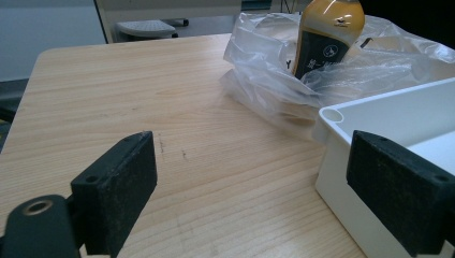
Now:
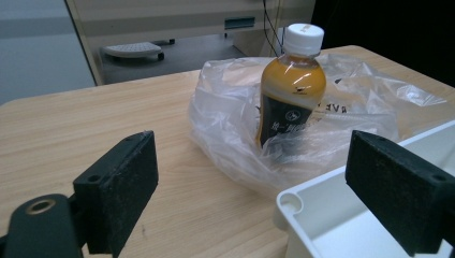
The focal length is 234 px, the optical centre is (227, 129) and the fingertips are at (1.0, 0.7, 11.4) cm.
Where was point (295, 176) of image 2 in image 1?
[334, 98]
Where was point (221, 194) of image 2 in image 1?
[254, 131]
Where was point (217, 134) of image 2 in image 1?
[259, 65]
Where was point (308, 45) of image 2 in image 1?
out of view
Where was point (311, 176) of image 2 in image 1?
[349, 100]
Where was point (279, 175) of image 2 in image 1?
[318, 98]
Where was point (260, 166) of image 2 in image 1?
[301, 87]
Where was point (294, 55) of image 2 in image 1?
out of view
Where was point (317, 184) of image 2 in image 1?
[355, 105]
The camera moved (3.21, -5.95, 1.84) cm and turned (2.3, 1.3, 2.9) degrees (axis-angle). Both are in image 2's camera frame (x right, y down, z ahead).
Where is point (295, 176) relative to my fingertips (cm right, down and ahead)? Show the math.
Same point in image 1: (334, 98)
Lens distortion: small
Without the rotation = (334, 98) rotated by (-2.3, -1.3, -2.9) degrees = (326, 103)
Shift in y = 103 - 176 = -73 px
Pixels from centre = 103 - 129 = -26 px
Depth = (focal length * move down - pixels from centre * move ahead) / shift = (234 * (-5.95) - (-26) * 1.84) / (-73) = (-1392.3 - (-47.84)) / (-73) = -1344.46 / (-73) = 18.4 cm
Right of the camera = (x - centre x) * depth / focal length = (295 - 227) * 18.4 / 234 = 5.3 cm
Down from the camera = (y - centre y) * depth / focal length = (176 - 129) * 18.4 / 234 = 3.7 cm
From the fingertips = (right, down, depth) - fingertips = (5.3, 3.7, 18.4) - (1.0, 0.7, 11.4) = (4.3, 3.0, 7.0) cm
If I closed now, would that point be between the fingertips? no
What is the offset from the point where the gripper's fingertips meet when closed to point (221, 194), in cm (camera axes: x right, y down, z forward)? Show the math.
Same point in image 1: (254, 131)
Lens distortion: small
Without the rotation = (254, 131) rotated by (-2.3, -1.3, -2.9) degrees = (249, 139)
Shift in y = 139 - 194 = -55 px
Pixels from centre = 139 - 129 = 10 px
Depth = (focal length * move down - pixels from centre * move ahead) / shift = (234 * (-5.95) - 10 * 1.84) / (-55) = (-1392.3 - 18.4) / (-55) = -1410.7 / (-55) = 25.6 cm
Right of the camera = (x - centre x) * depth / focal length = (221 - 227) * 25.6 / 234 = -0.7 cm
Down from the camera = (y - centre y) * depth / focal length = (194 - 129) * 25.6 / 234 = 7.1 cm
From the fingertips = (right, down, depth) - fingertips = (-0.7, 7.1, 25.6) - (1.0, 0.7, 11.4) = (-1.7, 6.4, 14.2) cm
If I closed now, would that point be between the fingertips? no
